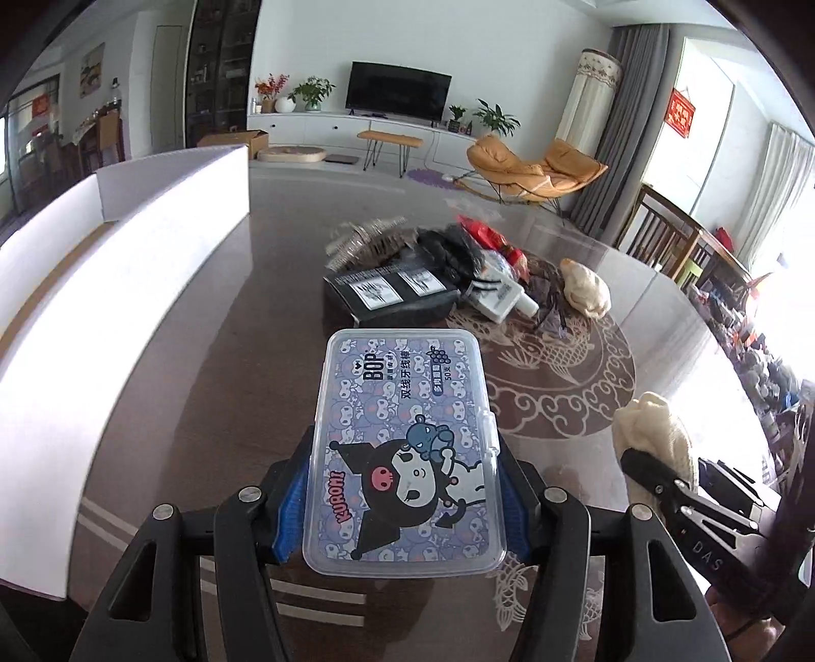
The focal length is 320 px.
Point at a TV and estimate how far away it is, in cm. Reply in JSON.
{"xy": [380, 88], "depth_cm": 204.5}
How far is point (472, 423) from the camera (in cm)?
10.2
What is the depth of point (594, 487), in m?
0.198
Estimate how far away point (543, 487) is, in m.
0.079
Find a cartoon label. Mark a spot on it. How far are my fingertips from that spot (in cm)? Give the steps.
Where the fingertips would meet: at (399, 435), depth: about 13.1 cm
Cartoon label: at (403, 470), depth: about 9.3 cm
Forward = object depth - fingertip depth = 9.3 - 13.1 = -3.8 cm
Right of the fingertips: about 0.1 cm
Down from the fingertips: about 0.1 cm
Total distance = sqrt(forward^2 + right^2 + down^2) = sqrt((-3.8)^2 + 0.1^2 + 0.1^2) = 3.8 cm
